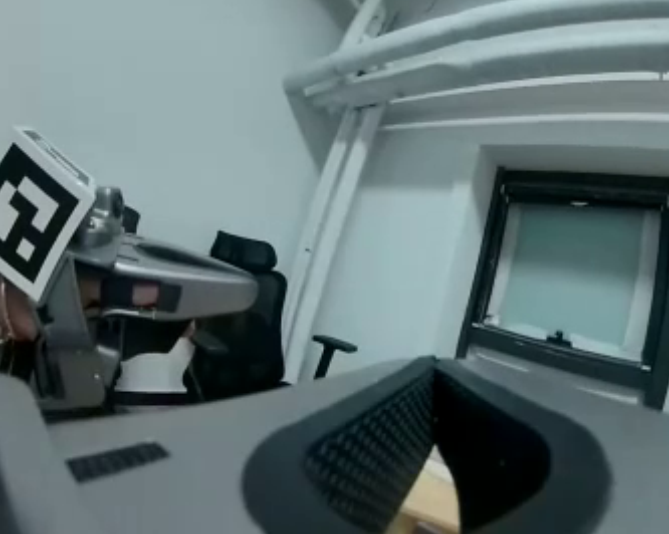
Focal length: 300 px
What's the depth of the surface at 224,286 in this frame? No need to be exact. Write numbers in words. two hundred millimetres
Which has the larger distance to the camera, the surface at 181,284 or the surface at 579,336? the surface at 579,336
Now find how far the surface at 641,101 is from the surface at 266,376. No need to be exact. Write numbers in words. two thousand seventy-three millimetres
Say the depth of the surface at 629,235. No need to be exact. Write numbers in words. eight hundred ninety-eight millimetres
Is the surface at 565,360 in excess of 500 millimetres from the lens? (Y/N) Y
What's the camera depth reading for the surface at 266,376? No need to be exact. Write numbers in words. one thousand five hundred forty millimetres
What is the direct line distance between the surface at 579,336 and the surface at 565,360? No need to be exact. Write numbers in words. one hundred thirty-five millimetres
